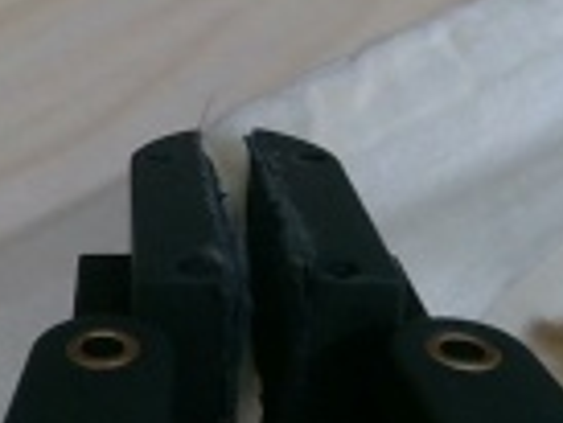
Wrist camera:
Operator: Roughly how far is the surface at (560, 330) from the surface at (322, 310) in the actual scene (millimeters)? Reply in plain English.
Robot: The vector from the surface at (560, 330) to the surface at (322, 310) has a length of 119 millimeters.
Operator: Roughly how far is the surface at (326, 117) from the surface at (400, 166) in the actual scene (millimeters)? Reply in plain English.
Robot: The vector from the surface at (326, 117) to the surface at (400, 166) has a length of 14 millimeters.
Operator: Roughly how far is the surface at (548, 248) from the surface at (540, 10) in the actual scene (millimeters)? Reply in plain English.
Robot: The vector from the surface at (548, 248) to the surface at (540, 10) has a length of 55 millimeters.
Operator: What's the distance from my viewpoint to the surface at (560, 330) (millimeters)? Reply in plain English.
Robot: The depth of the surface at (560, 330) is 186 millimeters.
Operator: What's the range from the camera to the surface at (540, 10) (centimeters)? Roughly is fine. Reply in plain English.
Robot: The camera is separated from the surface at (540, 10) by 15 centimeters.
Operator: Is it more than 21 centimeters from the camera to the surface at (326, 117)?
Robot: No.
